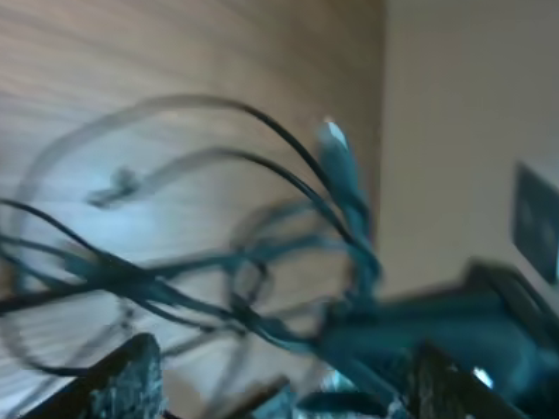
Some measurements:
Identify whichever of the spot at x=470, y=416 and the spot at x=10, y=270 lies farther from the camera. The spot at x=10, y=270.
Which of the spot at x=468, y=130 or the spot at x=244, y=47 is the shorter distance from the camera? The spot at x=244, y=47.
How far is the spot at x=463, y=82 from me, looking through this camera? 36.0 inches.
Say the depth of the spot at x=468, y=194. 36.0 inches.
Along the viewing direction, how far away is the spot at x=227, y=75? 20.9 inches.
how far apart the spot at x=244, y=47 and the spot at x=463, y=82 22.0 inches.
